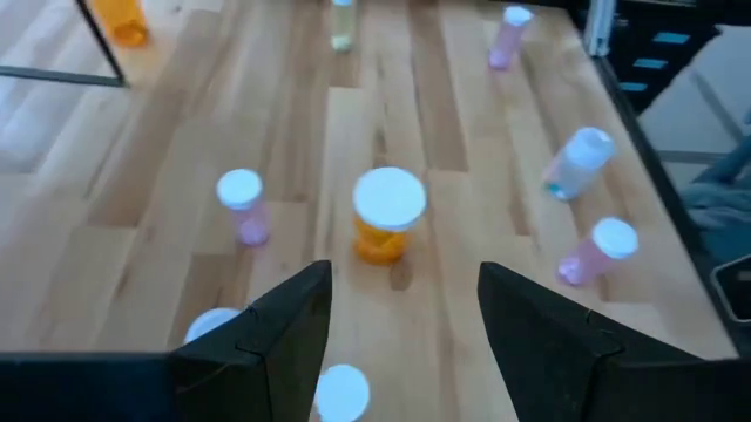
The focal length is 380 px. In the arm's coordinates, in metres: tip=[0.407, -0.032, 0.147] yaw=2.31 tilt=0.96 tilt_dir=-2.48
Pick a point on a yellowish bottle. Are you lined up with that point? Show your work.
Yellowish bottle: at (340, 22)
Where the gripper would land if it went straight down: (370, 386)
Offset right in the picture ≈ -0.038 m
Offset up in the picture ≈ 0.339 m
Picture right, in the arm's axes = (cos(yaw), sin(yaw)) = (cos(2.31), sin(2.31)) = (-0.674, 0.739)
Picture up, in the arm's axes = (-sin(yaw), cos(yaw)) = (-0.739, -0.674)
Move = offset right × picture right + offset up × picture up = -0.038 × (-0.674, 0.739) + 0.339 × (-0.739, -0.674) = (-0.225, -0.257) m
Goal = tip + move = (0.407, -0.032) + (-0.225, -0.257) = (0.182, -0.289) m
Distance to move = √((-0.225)² + (-0.257)²) = 0.342 m
Lined up (within 0.02 m)? 0.342 ≥ 0.02, so no
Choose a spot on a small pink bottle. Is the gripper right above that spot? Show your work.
Small pink bottle: at (608, 246)
Where the gripper would land if it went straight down: (370, 386)
Offset right in the picture ≈ 0.149 m
Offset up in the picture ≈ 0.074 m
Picture right, in the arm's axes = (cos(yaw), sin(yaw)) = (cos(2.31), sin(2.31)) = (-0.674, 0.739)
Picture up, in the arm's axes = (-sin(yaw), cos(yaw)) = (-0.739, -0.674)
Move = offset right × picture right + offset up × picture up = 0.149 × (-0.674, 0.739) + 0.074 × (-0.739, -0.674) = (-0.155, 0.060) m
Goal = tip + move = (0.407, -0.032) + (-0.155, 0.060) = (0.252, 0.028) m
Distance to move = √((-0.155)² + 0.060²) = 0.166 m
Lined up (within 0.02 m)? 0.166 ≥ 0.02, so no
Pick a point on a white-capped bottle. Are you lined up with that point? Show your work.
White-capped bottle: at (588, 151)
Where the gripper would land if it went straight down: (370, 386)
Offset right in the picture ≈ 0.162 m
Offset up in the picture ≈ 0.158 m
Picture right, in the arm's axes = (cos(yaw), sin(yaw)) = (cos(2.31), sin(2.31)) = (-0.674, 0.739)
Picture up, in the arm's axes = (-sin(yaw), cos(yaw)) = (-0.739, -0.674)
Move = offset right × picture right + offset up × picture up = 0.162 × (-0.674, 0.739) + 0.158 × (-0.739, -0.674) = (-0.226, 0.013) m
Goal = tip + move = (0.407, -0.032) + (-0.226, 0.013) = (0.181, -0.019) m
Distance to move = √((-0.226)² + 0.013²) = 0.226 m
Lined up (within 0.02 m)? 0.226 ≥ 0.02, so no
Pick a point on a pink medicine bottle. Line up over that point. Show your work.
Pink medicine bottle: at (520, 21)
Where the gripper would land if it went straight down: (370, 386)
Offset right in the picture ≈ 0.141 m
Offset up in the picture ≈ 0.326 m
Picture right, in the arm's axes = (cos(yaw), sin(yaw)) = (cos(2.31), sin(2.31)) = (-0.674, 0.739)
Picture up, in the arm's axes = (-sin(yaw), cos(yaw)) = (-0.739, -0.674)
Move = offset right × picture right + offset up × picture up = 0.141 × (-0.674, 0.739) + 0.326 × (-0.739, -0.674) = (-0.336, -0.116) m
Goal = tip + move = (0.407, -0.032) + (-0.336, -0.116) = (0.071, -0.148) m
Distance to move = √((-0.336)² + (-0.116)²) = 0.355 m
Lined up to begin with (within 0.02 m)? 0.355 ≥ 0.02, so no
